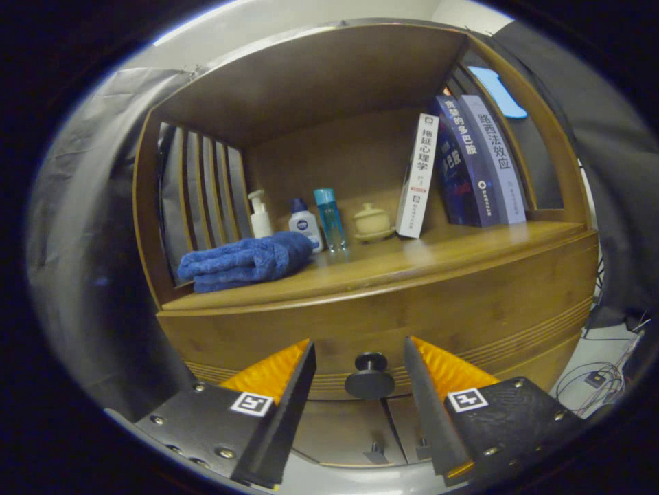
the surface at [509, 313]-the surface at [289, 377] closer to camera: The surface at [289, 377].
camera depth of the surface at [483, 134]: 22.9 centimetres.
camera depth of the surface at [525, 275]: 13.5 centimetres.
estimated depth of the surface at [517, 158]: 20.9 centimetres.
